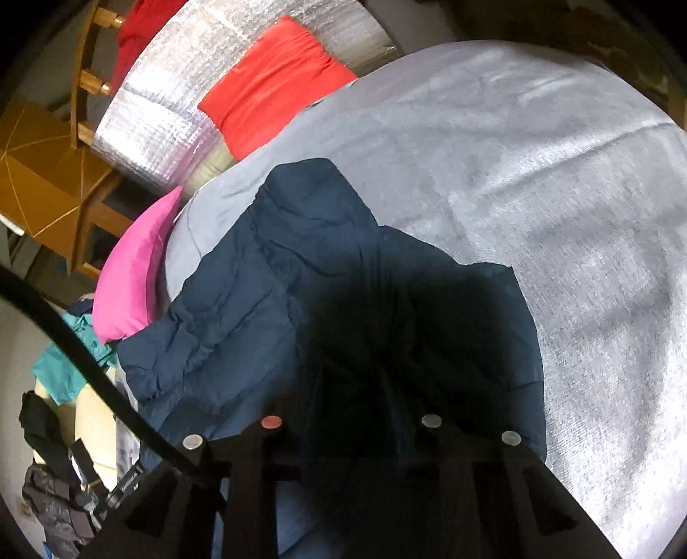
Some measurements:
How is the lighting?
The light is uneven, with the top and right fairly bright and the lower middle in deep shadow.
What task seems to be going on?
The gripper seems to be handling or folding a dark blue padded garment.
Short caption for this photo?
Dark garment on a silvery-grey surface
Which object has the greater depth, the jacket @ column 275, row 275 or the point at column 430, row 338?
the jacket @ column 275, row 275
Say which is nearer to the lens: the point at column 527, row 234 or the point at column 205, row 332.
the point at column 527, row 234
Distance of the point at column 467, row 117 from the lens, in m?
approximately 0.183 meters
